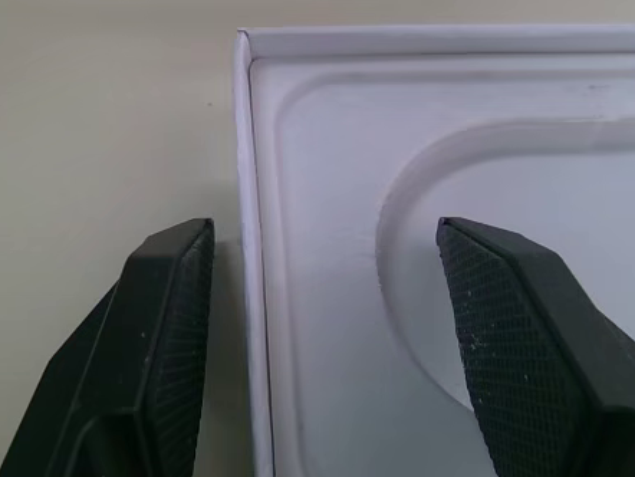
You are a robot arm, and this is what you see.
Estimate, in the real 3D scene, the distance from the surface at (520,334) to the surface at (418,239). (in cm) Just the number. 4.1
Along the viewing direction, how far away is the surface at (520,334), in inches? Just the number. 2.9
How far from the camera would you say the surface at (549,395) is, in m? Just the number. 0.067
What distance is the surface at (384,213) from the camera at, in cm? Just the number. 10.9
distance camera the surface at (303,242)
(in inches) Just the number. 4.1
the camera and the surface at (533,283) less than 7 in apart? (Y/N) Y
